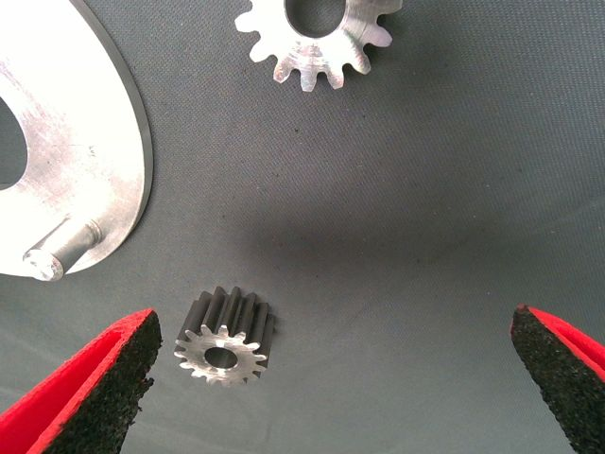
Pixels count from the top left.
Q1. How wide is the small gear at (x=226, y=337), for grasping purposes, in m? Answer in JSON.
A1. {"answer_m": 0.041}

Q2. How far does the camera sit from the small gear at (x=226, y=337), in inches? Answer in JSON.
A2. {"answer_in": 6.0}

